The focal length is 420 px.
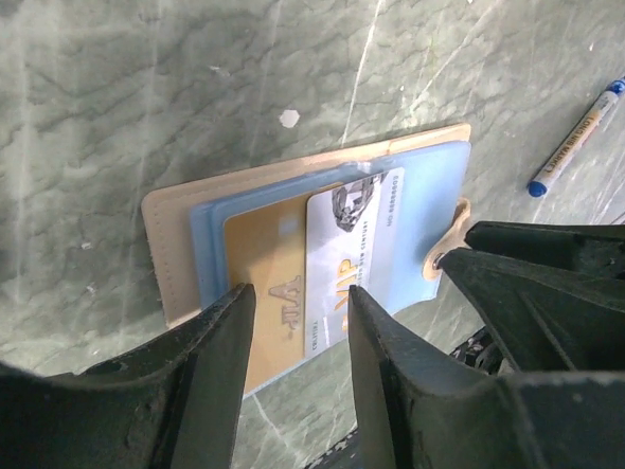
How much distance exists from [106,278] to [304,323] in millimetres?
86

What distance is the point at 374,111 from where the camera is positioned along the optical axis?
167mm

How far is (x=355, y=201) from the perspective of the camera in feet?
0.561

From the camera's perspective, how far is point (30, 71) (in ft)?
0.315

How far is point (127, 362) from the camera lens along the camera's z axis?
81 mm

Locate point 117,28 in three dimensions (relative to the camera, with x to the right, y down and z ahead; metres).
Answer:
(-0.048, -0.051, 0.103)

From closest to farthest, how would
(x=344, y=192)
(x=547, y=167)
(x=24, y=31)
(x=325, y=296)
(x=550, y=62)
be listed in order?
(x=24, y=31) < (x=344, y=192) < (x=325, y=296) < (x=550, y=62) < (x=547, y=167)

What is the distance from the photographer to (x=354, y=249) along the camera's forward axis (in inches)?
7.22

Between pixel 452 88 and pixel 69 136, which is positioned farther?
pixel 452 88

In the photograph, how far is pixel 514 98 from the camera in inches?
8.86

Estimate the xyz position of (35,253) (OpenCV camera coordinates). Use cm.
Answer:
(-7.5, 0.5, 11.3)

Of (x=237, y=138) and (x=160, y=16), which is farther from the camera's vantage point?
(x=237, y=138)

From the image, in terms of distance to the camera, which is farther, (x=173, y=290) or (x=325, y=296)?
(x=325, y=296)

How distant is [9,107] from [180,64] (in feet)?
0.139

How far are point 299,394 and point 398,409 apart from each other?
163 millimetres

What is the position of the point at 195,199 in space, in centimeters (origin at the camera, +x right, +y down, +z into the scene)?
(-3.8, -1.1, 13.5)

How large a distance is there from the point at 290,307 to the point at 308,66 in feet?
0.306

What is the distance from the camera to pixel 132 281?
13.4cm

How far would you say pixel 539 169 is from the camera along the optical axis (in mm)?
282

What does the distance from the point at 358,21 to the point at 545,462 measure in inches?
5.71

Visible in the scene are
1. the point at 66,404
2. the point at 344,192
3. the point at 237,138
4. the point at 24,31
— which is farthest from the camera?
the point at 344,192

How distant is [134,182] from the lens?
12.1 centimetres

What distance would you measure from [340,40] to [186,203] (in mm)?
76
